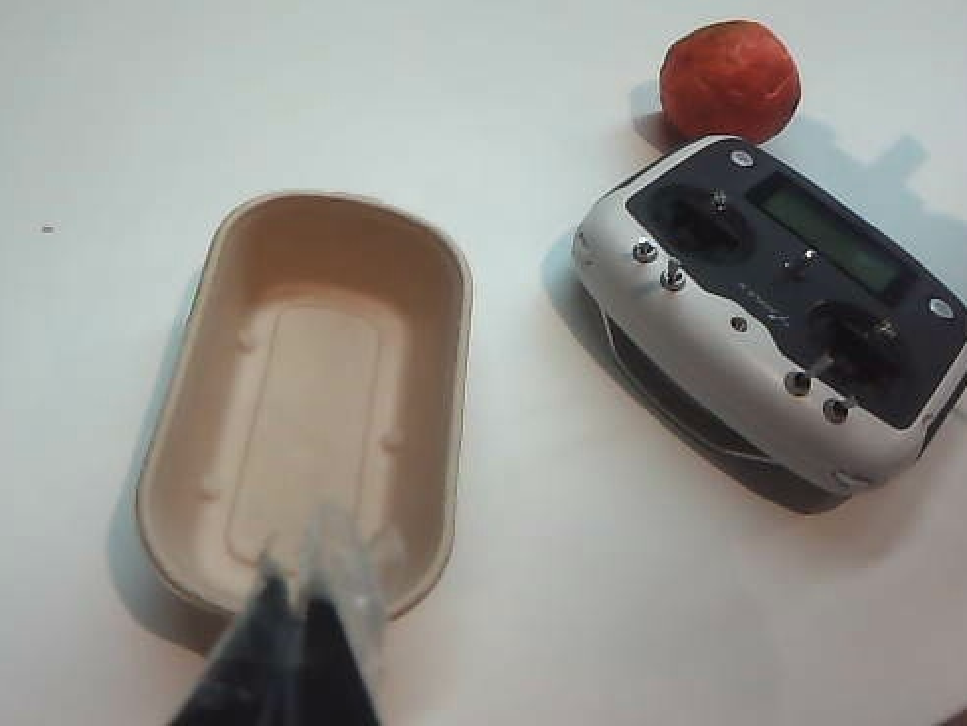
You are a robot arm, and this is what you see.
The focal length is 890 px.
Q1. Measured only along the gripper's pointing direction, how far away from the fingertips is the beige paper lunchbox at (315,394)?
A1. approx. 25.2cm

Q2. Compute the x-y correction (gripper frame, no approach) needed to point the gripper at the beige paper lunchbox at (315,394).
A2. 2.1cm left; 16.7cm down

